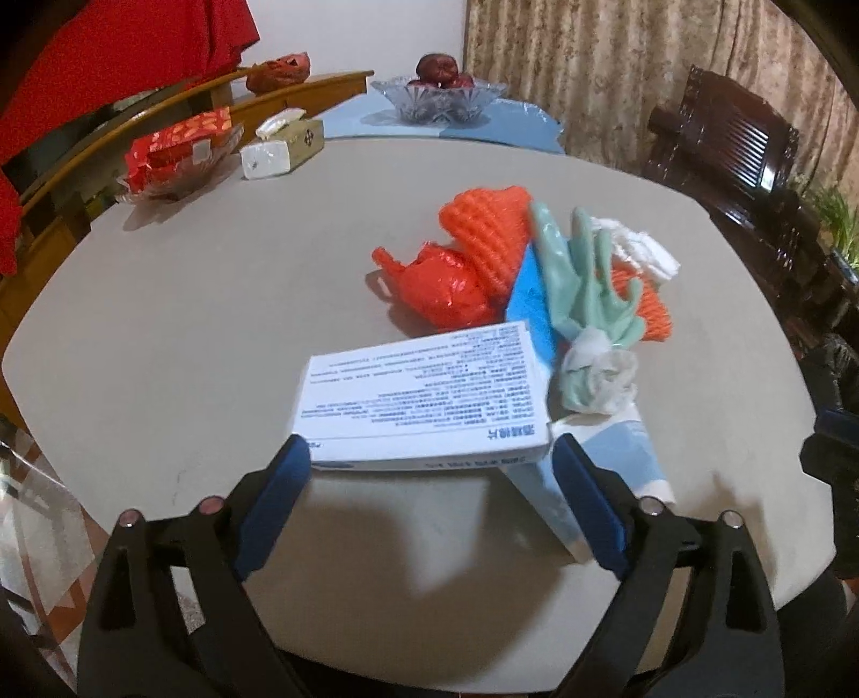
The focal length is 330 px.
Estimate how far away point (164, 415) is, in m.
0.164
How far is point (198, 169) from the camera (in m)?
0.341
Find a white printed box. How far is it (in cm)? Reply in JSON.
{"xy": [424, 392], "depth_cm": 12.7}
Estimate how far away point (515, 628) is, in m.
0.105
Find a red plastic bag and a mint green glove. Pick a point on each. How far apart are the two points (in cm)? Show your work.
Red plastic bag: pixel (446, 285), depth ≈ 18.1 cm
Mint green glove: pixel (585, 280), depth ≈ 18.3 cm
Offset across the image ≈ 8.6 cm
Depth offset = 18.3 - 18.1 = 0.2 cm
Distance = √(offset across the image² + depth offset²) = √(8.6² + 0.2²) = 8.6 cm
